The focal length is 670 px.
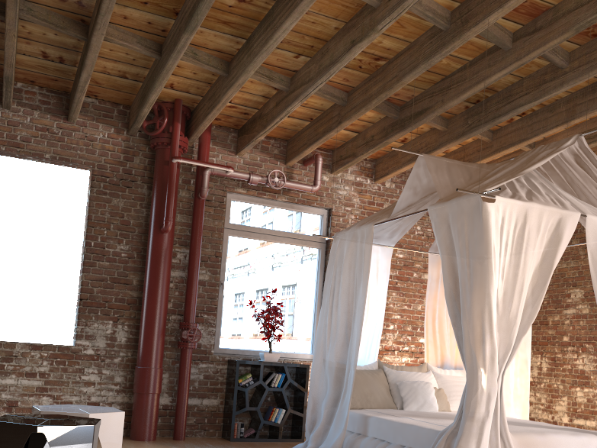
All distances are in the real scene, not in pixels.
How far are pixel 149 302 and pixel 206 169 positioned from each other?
1467 mm

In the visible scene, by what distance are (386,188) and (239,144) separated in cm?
196

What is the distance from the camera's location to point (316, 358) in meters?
6.22

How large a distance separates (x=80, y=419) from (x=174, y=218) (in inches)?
131

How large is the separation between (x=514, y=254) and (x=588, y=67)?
1547 millimetres

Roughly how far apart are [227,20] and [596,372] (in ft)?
18.4

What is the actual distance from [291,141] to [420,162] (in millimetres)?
2414

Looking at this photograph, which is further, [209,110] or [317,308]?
[317,308]

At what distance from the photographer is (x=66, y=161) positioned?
6874 mm

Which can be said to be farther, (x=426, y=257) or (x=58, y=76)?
(x=426, y=257)

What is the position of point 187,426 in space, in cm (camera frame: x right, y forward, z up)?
(-117, 692, -212)

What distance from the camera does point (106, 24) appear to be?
509 centimetres

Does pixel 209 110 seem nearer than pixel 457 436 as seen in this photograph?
No

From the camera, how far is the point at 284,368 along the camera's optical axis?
7.14 meters

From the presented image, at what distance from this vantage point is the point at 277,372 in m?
7.37

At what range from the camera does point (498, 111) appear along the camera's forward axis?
20.7 feet

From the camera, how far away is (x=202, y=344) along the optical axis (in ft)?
23.4

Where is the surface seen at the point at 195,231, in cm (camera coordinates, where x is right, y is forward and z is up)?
(-106, 704, -9)

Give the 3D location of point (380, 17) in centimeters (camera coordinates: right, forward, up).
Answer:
(57, 487, 141)

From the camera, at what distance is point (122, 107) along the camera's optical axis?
7.18 m

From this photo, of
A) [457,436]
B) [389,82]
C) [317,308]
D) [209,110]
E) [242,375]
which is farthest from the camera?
[317,308]

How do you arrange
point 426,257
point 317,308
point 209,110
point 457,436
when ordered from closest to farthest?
1. point 457,436
2. point 209,110
3. point 317,308
4. point 426,257

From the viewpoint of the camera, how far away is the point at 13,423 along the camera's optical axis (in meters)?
3.48
